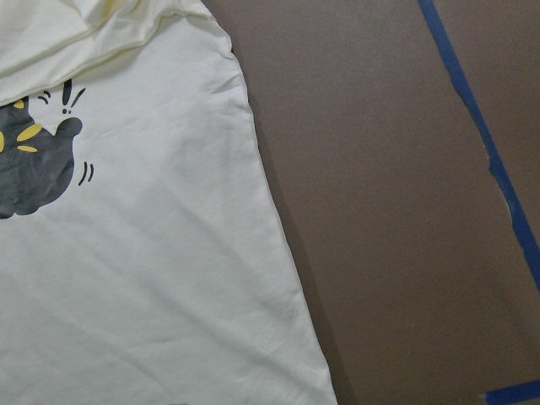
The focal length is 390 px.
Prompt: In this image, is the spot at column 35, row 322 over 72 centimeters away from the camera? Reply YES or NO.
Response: NO

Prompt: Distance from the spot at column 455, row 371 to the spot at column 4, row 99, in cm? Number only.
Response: 44.4

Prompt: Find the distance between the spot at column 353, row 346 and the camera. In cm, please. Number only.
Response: 27.2

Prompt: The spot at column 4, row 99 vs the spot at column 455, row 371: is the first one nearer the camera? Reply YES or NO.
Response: NO

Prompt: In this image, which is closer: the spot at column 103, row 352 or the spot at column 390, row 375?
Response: spot at column 390, row 375

